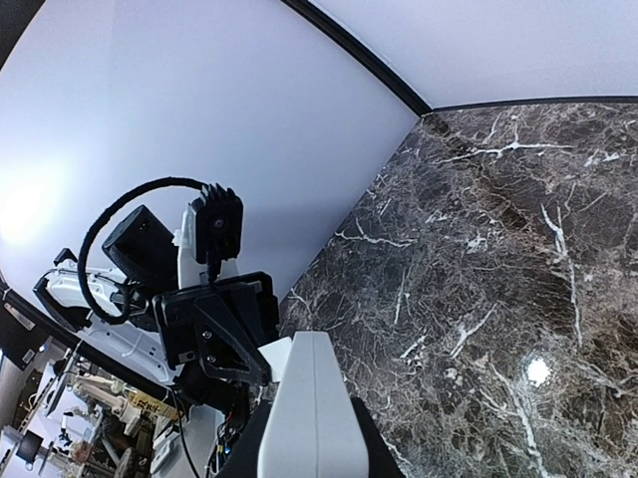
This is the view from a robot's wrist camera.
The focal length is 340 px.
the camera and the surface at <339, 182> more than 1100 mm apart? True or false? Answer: false
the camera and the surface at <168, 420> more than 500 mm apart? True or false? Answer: true
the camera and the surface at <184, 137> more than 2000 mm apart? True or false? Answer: false
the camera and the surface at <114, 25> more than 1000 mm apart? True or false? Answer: false
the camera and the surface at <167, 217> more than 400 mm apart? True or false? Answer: true
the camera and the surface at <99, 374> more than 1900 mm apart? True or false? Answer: false
